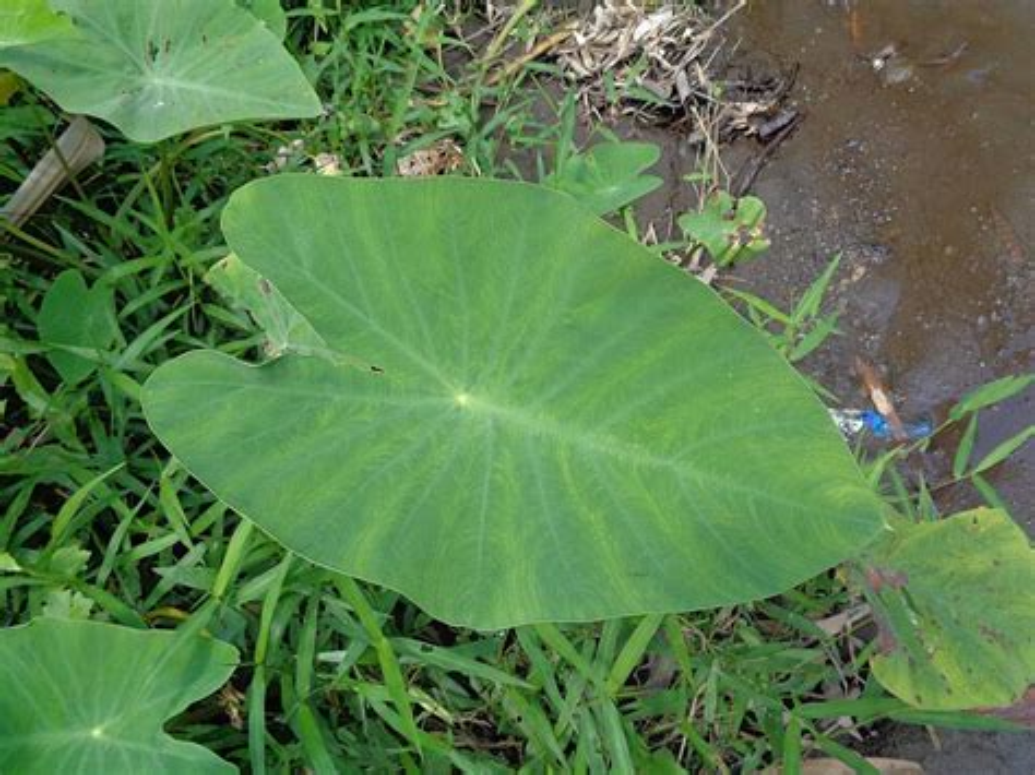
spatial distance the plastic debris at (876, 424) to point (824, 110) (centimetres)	21
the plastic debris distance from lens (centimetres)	100
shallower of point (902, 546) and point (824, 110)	point (902, 546)
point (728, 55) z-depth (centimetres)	110
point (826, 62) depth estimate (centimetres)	109
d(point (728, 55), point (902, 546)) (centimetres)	39
